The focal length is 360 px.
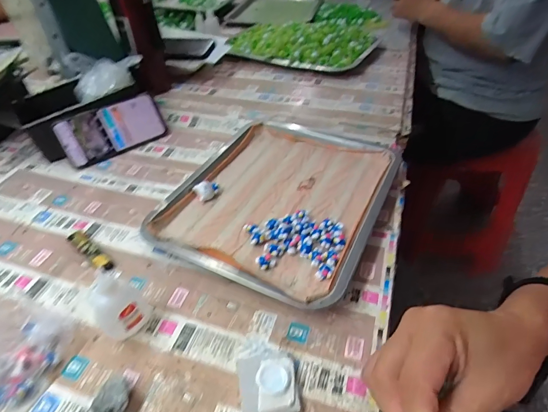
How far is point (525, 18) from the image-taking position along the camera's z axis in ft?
2.198

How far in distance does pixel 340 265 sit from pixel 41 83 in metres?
0.742

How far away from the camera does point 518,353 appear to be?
0.223 meters

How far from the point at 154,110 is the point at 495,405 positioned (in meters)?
0.585

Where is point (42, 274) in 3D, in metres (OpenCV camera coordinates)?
(-0.269, 0.080, 0.414)

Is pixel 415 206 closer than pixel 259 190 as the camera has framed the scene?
No

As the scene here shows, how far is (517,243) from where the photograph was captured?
1.230 metres

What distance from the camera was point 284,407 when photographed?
296 mm

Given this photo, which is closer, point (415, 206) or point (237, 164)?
point (237, 164)

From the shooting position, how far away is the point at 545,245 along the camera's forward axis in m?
1.229

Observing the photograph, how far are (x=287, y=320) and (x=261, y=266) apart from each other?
69 millimetres

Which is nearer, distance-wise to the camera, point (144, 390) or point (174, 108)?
point (144, 390)

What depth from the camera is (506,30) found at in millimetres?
677

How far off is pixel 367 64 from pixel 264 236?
0.442m

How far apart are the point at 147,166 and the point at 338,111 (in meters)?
0.323

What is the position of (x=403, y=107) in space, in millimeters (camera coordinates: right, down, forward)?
(218, -165, 602)

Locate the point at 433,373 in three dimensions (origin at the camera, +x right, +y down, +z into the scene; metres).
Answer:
(0.092, 0.096, 0.205)

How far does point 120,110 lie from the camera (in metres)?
0.578

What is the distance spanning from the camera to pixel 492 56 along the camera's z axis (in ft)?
2.353

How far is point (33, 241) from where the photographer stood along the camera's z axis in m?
0.453

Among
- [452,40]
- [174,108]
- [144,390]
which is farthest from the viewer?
[452,40]

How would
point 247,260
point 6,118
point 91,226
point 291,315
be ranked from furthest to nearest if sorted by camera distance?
point 6,118
point 91,226
point 247,260
point 291,315

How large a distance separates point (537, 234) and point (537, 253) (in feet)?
0.214
